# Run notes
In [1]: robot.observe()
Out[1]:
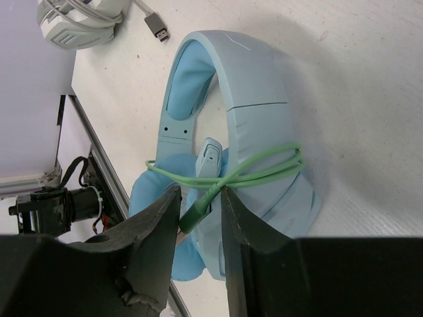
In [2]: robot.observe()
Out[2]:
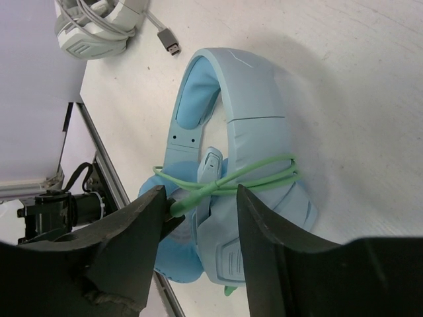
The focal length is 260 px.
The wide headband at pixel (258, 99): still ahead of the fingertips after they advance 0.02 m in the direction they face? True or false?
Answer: True
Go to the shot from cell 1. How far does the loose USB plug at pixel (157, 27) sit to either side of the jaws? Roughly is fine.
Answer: Left: 0.06 m
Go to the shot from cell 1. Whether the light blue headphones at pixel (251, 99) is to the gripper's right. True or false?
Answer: True
